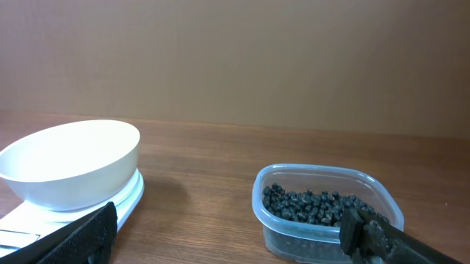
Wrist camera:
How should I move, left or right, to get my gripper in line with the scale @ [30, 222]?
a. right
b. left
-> b
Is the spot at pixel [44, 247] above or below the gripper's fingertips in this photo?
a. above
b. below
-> b
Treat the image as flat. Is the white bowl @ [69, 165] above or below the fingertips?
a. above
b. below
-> a
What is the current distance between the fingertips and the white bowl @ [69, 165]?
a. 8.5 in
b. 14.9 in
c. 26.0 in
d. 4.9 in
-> b
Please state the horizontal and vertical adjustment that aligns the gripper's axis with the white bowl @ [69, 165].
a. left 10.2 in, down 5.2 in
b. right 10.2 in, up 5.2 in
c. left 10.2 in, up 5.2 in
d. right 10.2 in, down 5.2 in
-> a
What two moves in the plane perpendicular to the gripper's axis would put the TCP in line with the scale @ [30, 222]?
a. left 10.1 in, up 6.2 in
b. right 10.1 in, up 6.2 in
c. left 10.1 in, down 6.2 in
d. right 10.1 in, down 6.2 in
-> c
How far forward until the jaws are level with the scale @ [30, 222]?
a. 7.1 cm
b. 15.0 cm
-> b
